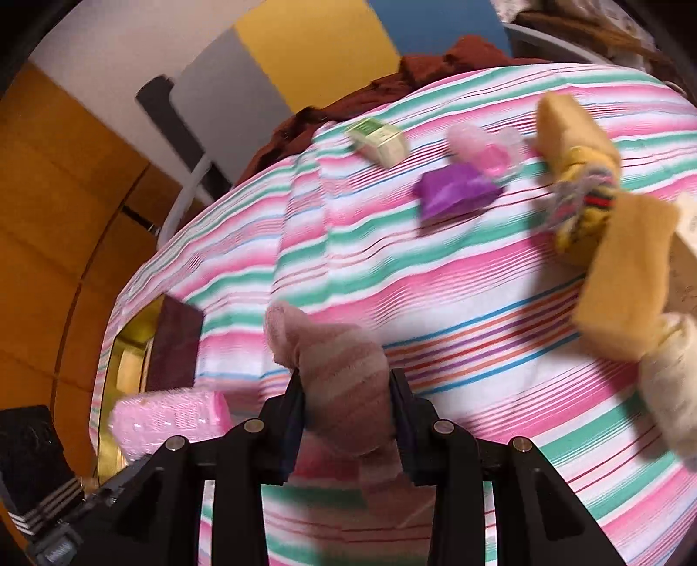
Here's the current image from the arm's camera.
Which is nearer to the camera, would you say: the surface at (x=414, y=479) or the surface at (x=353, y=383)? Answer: surface at (x=414, y=479)
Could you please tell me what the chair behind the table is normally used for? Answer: A chair is normally used for sitting on.
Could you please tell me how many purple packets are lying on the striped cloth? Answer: There is one purple packet on the striped cloth.
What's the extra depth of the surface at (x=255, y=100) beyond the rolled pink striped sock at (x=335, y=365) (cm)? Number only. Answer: 52.9
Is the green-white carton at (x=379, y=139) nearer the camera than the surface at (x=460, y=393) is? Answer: No
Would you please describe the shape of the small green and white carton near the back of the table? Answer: It is a small rectangular box with flat sides.
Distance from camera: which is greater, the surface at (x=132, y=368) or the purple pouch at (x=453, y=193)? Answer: surface at (x=132, y=368)
